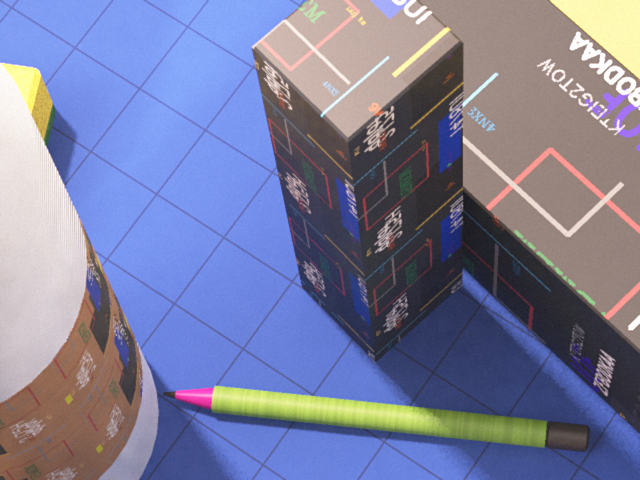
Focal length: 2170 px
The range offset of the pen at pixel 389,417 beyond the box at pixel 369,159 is 14.9 cm.
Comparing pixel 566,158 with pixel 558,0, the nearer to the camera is pixel 566,158.
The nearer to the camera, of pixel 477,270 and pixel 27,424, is pixel 27,424.
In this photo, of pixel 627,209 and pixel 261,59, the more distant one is pixel 627,209.
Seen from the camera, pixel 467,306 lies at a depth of 76.4 cm.
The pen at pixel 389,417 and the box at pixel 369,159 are 17.1 cm apart.
